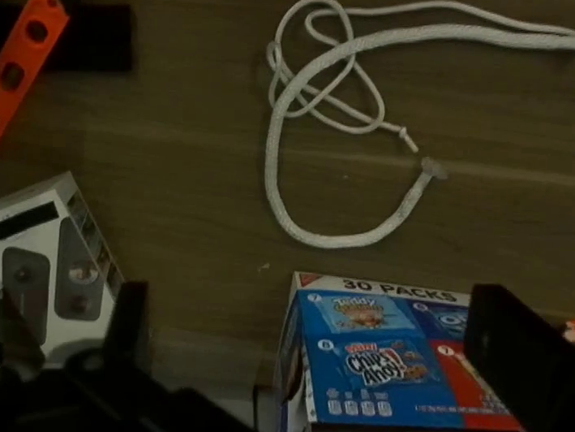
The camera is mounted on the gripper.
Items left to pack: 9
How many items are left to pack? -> 9 items
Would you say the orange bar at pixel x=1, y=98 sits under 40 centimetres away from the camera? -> no
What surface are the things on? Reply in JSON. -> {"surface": "brown wood"}
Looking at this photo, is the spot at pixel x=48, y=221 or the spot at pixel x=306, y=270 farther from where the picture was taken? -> the spot at pixel x=306, y=270
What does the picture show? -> A wooden surface with pale ropes, a blue snack variety box, a white box and part of an orange tool, with dark gripper parts at the edges.
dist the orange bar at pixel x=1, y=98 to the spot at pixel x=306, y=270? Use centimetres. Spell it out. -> thirty-nine centimetres
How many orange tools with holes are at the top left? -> One
